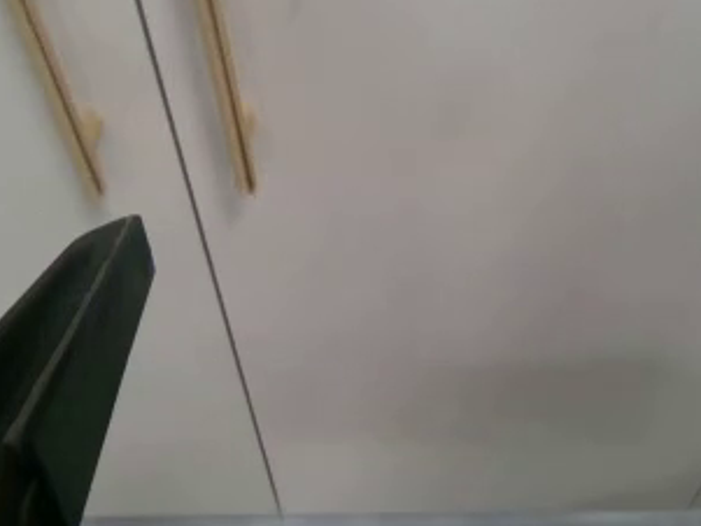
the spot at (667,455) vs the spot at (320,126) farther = the spot at (667,455)
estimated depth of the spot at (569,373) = 0.56 m
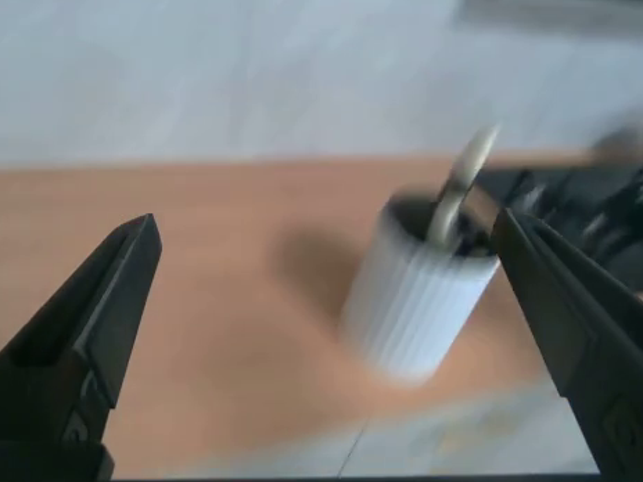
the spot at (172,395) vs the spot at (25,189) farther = the spot at (25,189)
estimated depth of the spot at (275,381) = 0.54 m
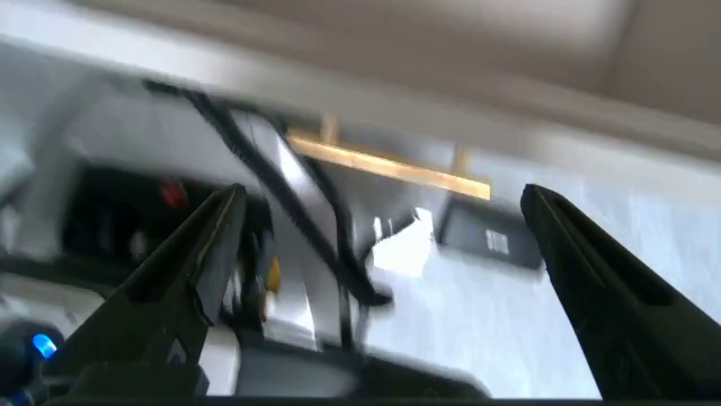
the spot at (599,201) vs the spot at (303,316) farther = the spot at (599,201)
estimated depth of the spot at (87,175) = 0.53 m
